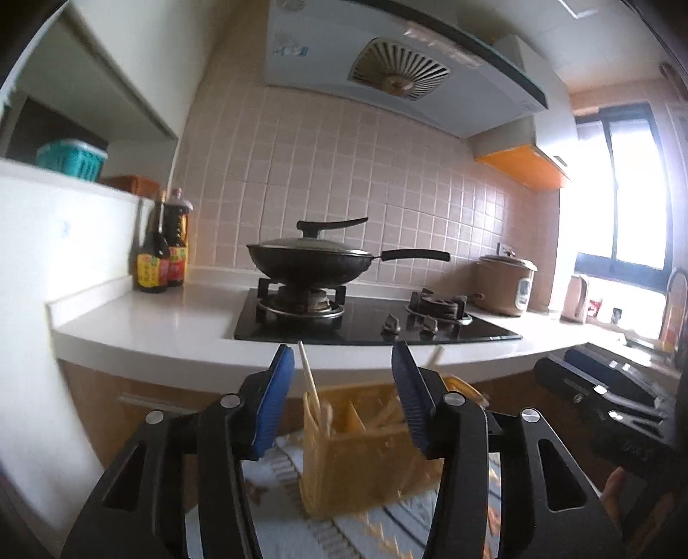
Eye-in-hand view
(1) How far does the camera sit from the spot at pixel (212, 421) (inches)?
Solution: 2.6 inches
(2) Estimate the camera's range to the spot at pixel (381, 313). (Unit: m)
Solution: 0.699 metres
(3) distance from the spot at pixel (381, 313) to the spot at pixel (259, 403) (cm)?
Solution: 63.5 centimetres
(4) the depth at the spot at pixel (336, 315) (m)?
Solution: 0.613 metres
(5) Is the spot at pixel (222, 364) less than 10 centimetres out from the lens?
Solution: no
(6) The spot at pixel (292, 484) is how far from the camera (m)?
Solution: 0.247 metres
